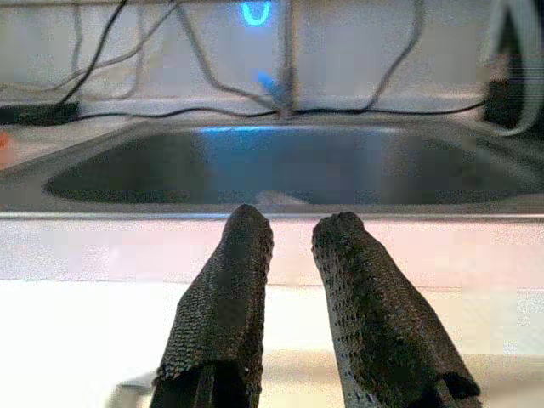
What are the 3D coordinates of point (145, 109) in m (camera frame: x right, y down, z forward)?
(-0.242, -0.175, 0.654)

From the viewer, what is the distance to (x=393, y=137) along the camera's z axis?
1.744ft

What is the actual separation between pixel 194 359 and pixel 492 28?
61.8 centimetres

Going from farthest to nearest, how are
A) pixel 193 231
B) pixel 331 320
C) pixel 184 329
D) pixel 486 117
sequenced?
1. pixel 486 117
2. pixel 193 231
3. pixel 331 320
4. pixel 184 329

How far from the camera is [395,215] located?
0.195m

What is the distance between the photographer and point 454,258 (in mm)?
159

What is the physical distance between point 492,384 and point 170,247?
0.537 ft

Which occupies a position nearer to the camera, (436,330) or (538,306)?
(436,330)

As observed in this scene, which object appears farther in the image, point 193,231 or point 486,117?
point 486,117

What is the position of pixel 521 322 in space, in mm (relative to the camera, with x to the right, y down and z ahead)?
(96, 47, 130)

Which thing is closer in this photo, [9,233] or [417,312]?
[417,312]

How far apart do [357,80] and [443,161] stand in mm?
242

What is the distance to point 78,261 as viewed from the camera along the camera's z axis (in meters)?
0.179

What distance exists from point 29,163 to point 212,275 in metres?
0.375

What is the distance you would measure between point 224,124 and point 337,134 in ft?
0.634

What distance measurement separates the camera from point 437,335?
0.195 ft

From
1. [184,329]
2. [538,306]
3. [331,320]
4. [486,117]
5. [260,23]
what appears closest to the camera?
[184,329]

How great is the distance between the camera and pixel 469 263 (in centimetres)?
15.5

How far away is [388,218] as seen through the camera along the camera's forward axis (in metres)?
0.193

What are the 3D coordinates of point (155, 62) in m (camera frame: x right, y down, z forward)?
(-0.215, -0.254, 0.625)

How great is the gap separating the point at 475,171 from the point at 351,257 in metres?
0.394

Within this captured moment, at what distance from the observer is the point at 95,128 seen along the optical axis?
1.873 ft

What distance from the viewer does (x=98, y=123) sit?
0.618m
